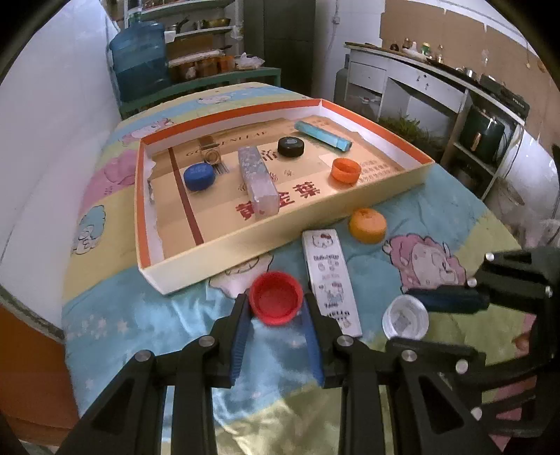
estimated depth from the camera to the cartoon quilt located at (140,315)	11.5 centimetres.
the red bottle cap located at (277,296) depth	12.1 centimetres.
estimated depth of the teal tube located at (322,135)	24.3 centimetres.
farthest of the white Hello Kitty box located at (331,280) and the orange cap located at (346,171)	The orange cap.
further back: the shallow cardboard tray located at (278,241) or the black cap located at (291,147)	The black cap.
